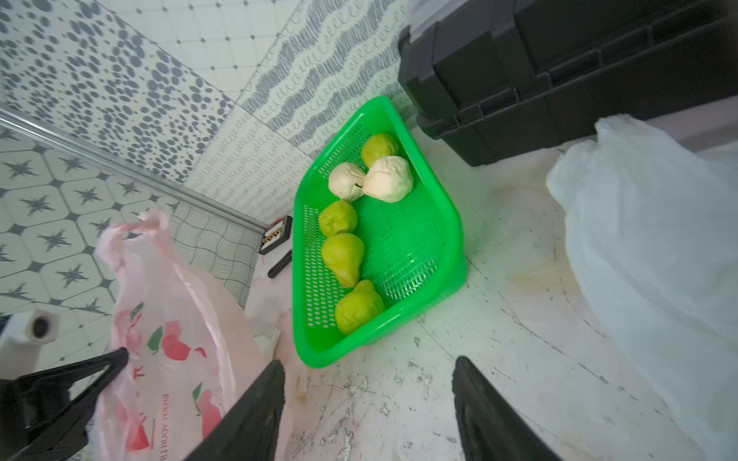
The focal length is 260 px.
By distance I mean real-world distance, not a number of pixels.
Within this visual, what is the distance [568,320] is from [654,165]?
0.457ft

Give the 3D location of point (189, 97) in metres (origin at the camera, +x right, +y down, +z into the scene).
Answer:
(-0.354, -0.240, 0.519)

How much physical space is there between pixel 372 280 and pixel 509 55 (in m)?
0.315

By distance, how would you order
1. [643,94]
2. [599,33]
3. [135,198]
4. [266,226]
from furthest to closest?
[266,226]
[135,198]
[643,94]
[599,33]

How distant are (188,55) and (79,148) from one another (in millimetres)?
427

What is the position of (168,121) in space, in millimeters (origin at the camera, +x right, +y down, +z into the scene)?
(-436, -215, 569)

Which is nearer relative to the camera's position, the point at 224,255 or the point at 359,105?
the point at 359,105

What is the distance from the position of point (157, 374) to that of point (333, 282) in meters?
0.245

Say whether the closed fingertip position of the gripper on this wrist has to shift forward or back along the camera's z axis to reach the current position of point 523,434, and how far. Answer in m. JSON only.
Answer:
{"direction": "back", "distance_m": 0.034}

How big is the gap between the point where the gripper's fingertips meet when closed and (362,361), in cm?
31.3

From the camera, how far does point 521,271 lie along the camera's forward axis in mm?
273

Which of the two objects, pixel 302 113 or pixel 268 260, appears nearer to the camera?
pixel 302 113

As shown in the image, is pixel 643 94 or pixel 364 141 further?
pixel 364 141

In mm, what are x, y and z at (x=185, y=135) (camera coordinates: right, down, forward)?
(-419, -195, 599)

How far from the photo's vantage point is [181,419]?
0.882 feet

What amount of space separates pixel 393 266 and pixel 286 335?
0.298 meters

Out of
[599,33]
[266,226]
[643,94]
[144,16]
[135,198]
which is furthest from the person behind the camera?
[266,226]

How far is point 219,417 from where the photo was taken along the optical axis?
28.0 centimetres

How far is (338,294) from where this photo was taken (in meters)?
0.430

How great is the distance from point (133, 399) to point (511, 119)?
46.2 cm

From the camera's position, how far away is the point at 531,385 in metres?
0.233

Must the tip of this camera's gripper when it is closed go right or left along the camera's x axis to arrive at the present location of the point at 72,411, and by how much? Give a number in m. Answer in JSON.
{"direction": "left", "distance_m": 0.267}

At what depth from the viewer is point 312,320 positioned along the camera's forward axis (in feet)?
1.218

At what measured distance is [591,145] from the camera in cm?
20.3

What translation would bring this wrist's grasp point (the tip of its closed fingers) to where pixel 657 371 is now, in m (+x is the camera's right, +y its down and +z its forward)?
(0.152, 0.021, 0.039)

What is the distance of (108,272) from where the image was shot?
0.604m

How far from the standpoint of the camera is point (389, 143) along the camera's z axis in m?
0.451
